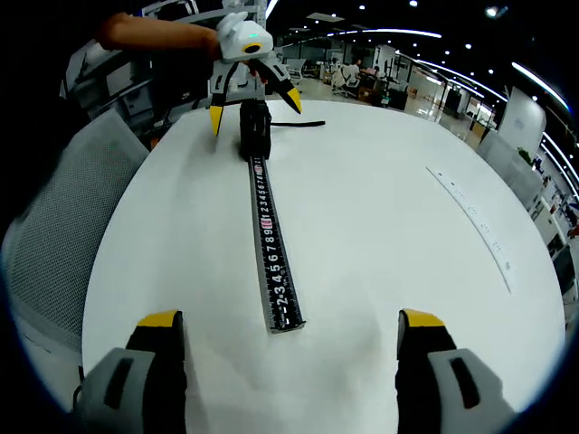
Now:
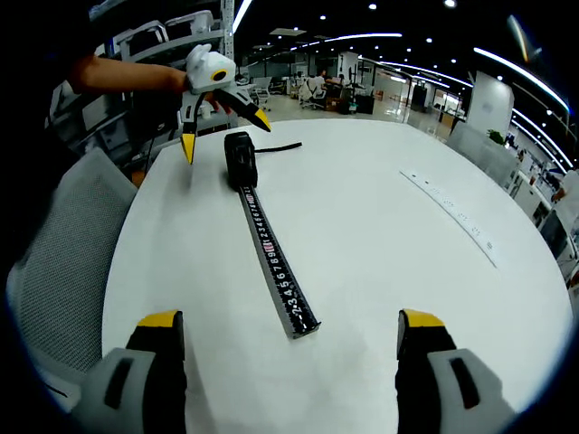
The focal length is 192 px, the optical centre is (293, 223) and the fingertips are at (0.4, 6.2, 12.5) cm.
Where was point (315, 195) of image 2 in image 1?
[331, 176]
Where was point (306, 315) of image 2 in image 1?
[291, 309]
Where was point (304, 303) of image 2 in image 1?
[292, 294]
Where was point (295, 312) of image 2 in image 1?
[280, 303]
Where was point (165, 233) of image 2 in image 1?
[169, 198]
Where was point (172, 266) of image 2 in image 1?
[166, 231]
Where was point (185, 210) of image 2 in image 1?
[191, 175]
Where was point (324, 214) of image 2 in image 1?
[337, 198]
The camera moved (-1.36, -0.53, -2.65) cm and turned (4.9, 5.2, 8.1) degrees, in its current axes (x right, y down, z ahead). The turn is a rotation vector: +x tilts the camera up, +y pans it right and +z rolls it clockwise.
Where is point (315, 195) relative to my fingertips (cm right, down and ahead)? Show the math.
Match in image 1: (331, 176)
Lens distortion: small
Without the rotation = (331, 176) rotated by (-4.9, -5.2, -8.1) degrees = (307, 190)
Shift in x = 307 - 315 = -8 px, too small to triangulate
Depth by eye ~ 29.7 cm
Right of the camera = (x - centre x) * depth / focal length = (315 - 293) * 29.7 / 192 = 3.4 cm
Down from the camera = (y - centre y) * depth / focal length = (195 - 223) * 29.7 / 192 = -4.3 cm
From the fingertips = (right, down, depth) - fingertips = (3.4, -4.3, 29.7) - (0.4, 6.2, 12.5) = (3.0, -10.5, 17.2) cm
Between the fingers? no
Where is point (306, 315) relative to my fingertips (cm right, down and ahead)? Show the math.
Match in image 1: (291, 309)
Lens distortion: small
Without the rotation = (291, 309) rotated by (-4.9, -5.2, -8.1) degrees = (287, 330)
Shift in x = 287 - 306 = -19 px
Pixels from centre = 287 - 293 = -6 px
Depth = (focal length * move right - pixels from centre * move ahead) / shift = (192 * (-1.36) - (-6) * (-2.65)) / (-19) = (-261.12 - 15.9) / (-19) = -277.02 / (-19) = 14.6 cm
Right of the camera ~ 1.1 cm
Down from the camera ~ 7.7 cm
From the fingertips = (right, down, depth) - fingertips = (1.1, 7.7, 14.6) - (0.4, 6.2, 12.5) = (0.7, 1.5, 2.1) cm
Between the fingers? no
